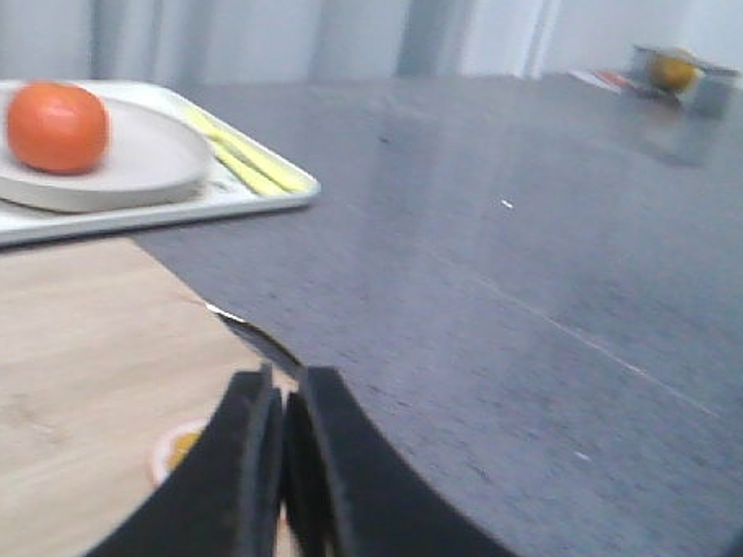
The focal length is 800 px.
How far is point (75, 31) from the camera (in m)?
0.755
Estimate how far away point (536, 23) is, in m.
1.258
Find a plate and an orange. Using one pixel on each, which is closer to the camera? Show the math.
Plate: pixel (157, 162), depth ≈ 63.0 cm
Orange: pixel (59, 126), depth ≈ 52.9 cm
Comparison: 52.9 < 63.0
Answer: orange
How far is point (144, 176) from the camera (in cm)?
59.8
